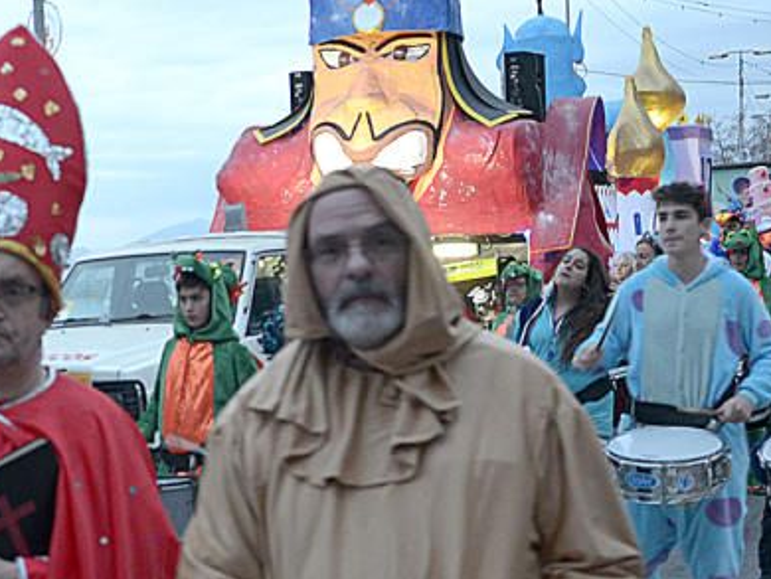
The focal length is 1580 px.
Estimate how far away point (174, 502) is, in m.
7.646
